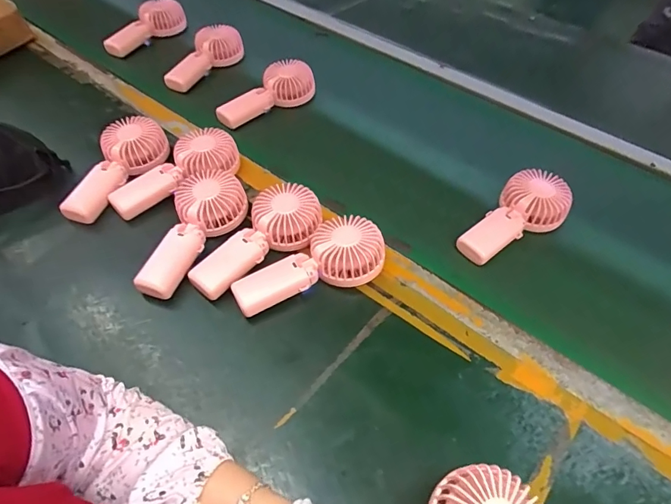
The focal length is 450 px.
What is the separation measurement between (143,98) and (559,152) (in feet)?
2.245

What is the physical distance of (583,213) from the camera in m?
0.720

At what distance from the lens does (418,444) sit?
0.423 metres

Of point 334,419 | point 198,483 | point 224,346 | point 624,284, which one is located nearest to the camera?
point 198,483

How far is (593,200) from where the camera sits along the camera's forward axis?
0.712 m

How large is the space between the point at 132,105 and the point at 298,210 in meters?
0.373

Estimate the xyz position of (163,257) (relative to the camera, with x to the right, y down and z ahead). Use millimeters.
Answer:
(-199, 7, 516)

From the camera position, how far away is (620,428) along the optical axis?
1.430ft

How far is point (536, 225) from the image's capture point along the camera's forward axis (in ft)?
1.940

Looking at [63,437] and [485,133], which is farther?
[485,133]

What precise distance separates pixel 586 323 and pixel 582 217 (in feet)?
0.719

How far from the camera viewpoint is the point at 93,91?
0.738 m

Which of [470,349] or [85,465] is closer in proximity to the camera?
[85,465]

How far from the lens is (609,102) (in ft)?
5.191

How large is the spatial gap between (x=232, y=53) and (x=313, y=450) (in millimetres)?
703

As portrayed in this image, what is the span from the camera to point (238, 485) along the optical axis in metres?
0.333

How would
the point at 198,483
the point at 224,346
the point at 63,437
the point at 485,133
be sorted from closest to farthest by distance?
the point at 63,437
the point at 198,483
the point at 224,346
the point at 485,133

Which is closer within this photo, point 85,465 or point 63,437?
point 63,437

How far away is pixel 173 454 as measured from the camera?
33.8 cm

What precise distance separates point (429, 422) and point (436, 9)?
3.033ft

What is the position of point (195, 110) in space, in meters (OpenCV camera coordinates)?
(-0.271, -0.273, 0.861)

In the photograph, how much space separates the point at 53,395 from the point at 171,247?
0.264 m

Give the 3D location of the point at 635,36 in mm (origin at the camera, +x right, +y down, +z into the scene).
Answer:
(948, -681, 1408)
